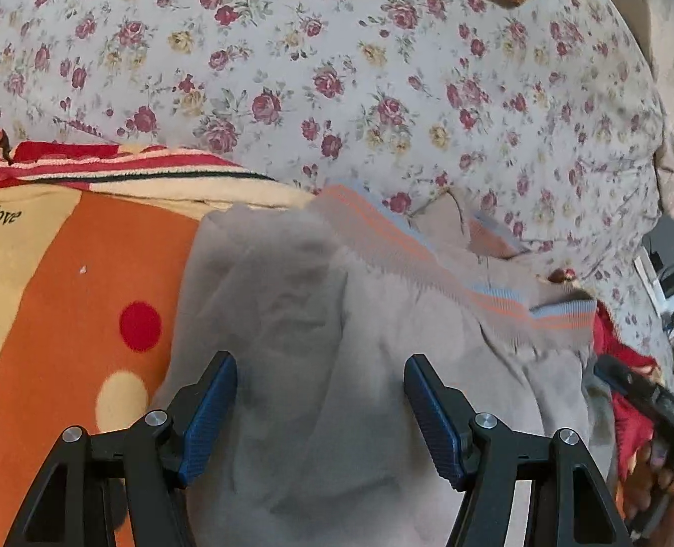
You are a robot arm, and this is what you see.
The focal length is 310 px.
What's the camera depth reading for the spot at (506, 447) (inches)?

2.4 in

What's the depth to the spot at (118, 237) (inches)?

7.3 in

The spot at (551, 184) vs the spot at (196, 419): how much deeper into the scene is the first (inches)?

10.7 in

